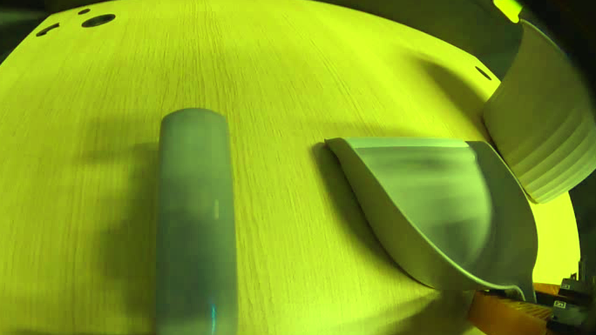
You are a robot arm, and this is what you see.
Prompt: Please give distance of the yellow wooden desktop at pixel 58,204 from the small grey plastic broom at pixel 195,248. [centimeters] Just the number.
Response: 12.7

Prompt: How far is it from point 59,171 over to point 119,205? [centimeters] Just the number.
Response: 6.4

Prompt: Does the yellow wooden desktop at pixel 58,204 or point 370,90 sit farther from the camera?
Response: point 370,90

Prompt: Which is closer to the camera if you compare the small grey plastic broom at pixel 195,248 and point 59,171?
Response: small grey plastic broom at pixel 195,248

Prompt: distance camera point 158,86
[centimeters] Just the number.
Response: 21.6

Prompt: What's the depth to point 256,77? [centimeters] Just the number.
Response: 25.0

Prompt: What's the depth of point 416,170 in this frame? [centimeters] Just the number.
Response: 22.9

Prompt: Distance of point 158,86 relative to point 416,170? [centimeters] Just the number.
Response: 23.6

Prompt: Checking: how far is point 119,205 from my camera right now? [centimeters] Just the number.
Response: 14.7

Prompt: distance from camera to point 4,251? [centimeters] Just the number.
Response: 10.1

